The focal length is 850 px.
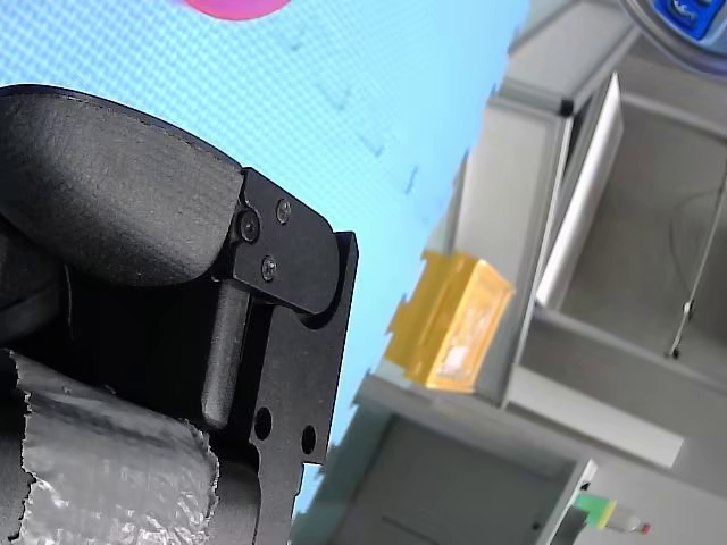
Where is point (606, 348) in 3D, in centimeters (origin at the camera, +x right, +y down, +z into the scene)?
(83.8, 33.9, 234.9)

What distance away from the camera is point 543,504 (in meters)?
1.448

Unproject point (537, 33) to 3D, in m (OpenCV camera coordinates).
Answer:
(0.556, -0.514, 2.054)

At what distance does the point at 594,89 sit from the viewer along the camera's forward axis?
185.2cm

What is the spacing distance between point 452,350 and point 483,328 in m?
0.152

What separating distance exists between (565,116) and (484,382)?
2.441 ft

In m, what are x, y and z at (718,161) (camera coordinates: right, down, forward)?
(1.186, -0.215, 2.235)

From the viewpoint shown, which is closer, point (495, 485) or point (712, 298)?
point (495, 485)

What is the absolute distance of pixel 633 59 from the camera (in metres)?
2.470

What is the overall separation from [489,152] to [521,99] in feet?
0.504

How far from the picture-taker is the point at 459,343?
1589 millimetres

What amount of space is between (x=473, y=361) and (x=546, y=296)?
560mm

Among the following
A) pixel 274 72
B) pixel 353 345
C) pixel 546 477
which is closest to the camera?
pixel 274 72

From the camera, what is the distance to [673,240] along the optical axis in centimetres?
228.1

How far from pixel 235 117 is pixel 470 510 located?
4.913 ft

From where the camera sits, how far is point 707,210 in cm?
222.9

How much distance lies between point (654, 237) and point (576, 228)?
29.3 cm

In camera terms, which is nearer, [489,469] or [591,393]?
[489,469]

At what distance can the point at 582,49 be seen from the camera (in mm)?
1994

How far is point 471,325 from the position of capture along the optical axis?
5.310 ft

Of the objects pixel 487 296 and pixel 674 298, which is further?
pixel 674 298

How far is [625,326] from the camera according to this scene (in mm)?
2318

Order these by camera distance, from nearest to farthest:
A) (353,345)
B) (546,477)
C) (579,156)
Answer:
(353,345) → (546,477) → (579,156)
